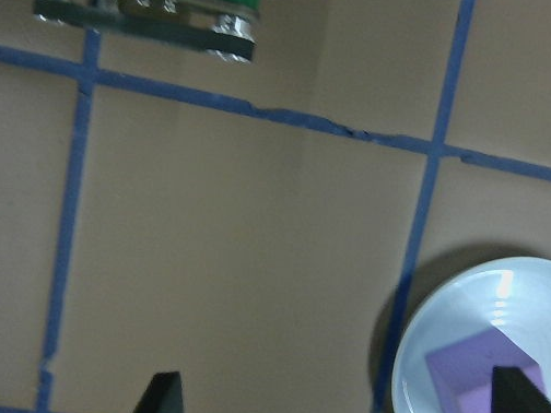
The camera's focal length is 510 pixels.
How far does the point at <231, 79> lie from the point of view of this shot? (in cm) 33.9 centimetres
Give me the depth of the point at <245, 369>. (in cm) 37.8 centimetres
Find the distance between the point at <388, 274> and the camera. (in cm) 37.5 centimetres
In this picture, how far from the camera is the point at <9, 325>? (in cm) 36.0 centimetres
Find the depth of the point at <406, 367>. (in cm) 38.2 centimetres
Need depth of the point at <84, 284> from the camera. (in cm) 35.8 centimetres
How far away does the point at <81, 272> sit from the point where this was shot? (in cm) 35.6 centimetres
